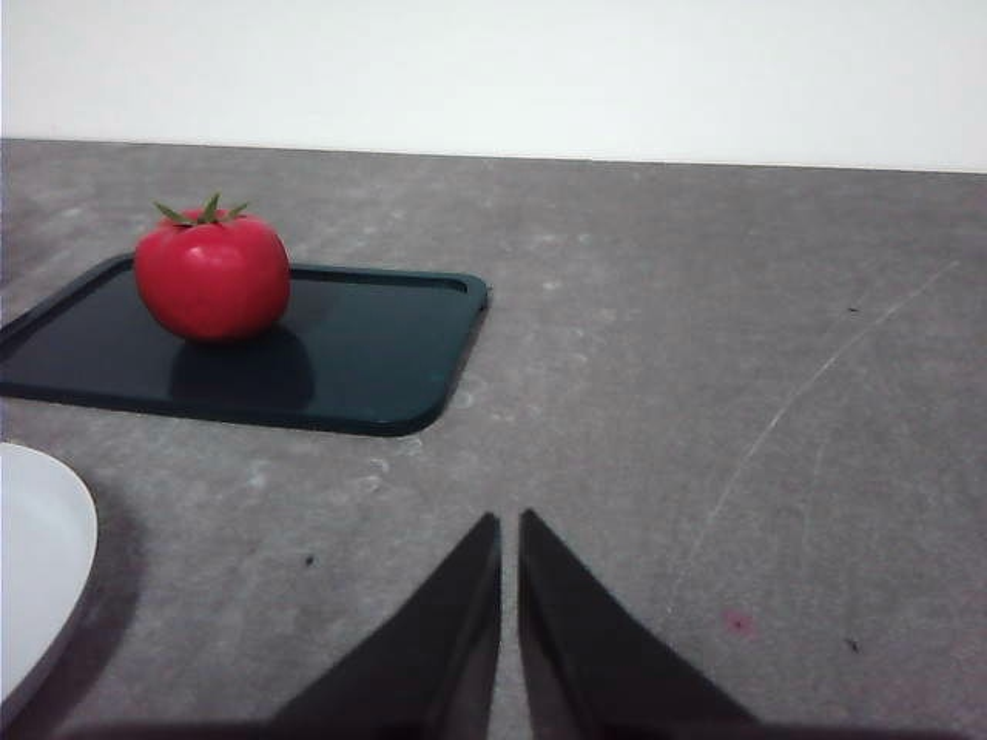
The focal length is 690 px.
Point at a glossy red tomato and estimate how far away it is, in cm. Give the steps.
Location: (213, 284)
Endpoints: (200, 210), (225, 340)
Size in pixels = √((225 − 200)² + (340 − 210)²) = 132 px
True size ≈ 7.3 cm
Distance = focal length × true size / size in pixels = 690 × 7.3 / 132 = 38.2 cm
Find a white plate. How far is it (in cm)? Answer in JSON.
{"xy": [50, 512], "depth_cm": 27.9}
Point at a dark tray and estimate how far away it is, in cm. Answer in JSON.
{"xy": [364, 350], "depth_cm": 38.8}
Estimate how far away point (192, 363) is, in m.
0.38
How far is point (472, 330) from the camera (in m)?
0.41
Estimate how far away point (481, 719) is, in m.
0.10
